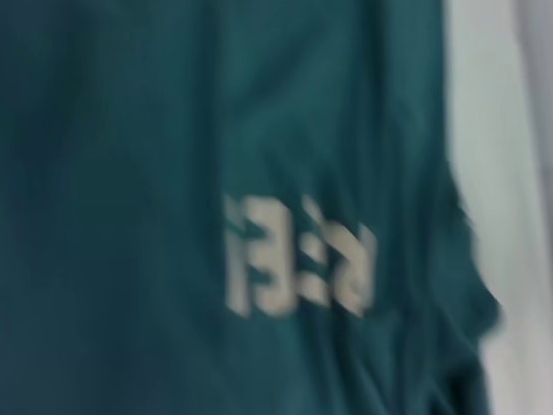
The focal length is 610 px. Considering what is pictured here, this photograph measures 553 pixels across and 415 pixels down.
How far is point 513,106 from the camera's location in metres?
0.74

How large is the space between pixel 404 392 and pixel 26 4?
288 millimetres

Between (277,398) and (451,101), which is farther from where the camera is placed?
(451,101)

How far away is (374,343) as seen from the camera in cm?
34.2

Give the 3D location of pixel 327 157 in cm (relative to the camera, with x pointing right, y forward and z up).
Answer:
(2.9, 34.5, 2.8)

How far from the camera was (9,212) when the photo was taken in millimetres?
169

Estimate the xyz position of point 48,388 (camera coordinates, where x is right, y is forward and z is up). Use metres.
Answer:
(-0.066, 0.177, -0.052)

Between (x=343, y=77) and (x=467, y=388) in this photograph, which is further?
(x=467, y=388)

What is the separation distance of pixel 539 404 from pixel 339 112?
17.34 inches

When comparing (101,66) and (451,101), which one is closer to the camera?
(101,66)

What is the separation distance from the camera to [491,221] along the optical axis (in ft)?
1.94

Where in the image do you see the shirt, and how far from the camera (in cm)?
(150, 221), 22.2 cm

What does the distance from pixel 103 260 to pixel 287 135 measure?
0.14 meters

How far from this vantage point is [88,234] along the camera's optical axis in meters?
0.20

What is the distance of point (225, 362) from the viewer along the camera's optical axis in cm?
24.6

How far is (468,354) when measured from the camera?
43.3cm

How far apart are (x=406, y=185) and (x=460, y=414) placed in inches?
6.66

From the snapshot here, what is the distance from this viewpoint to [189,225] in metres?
0.24
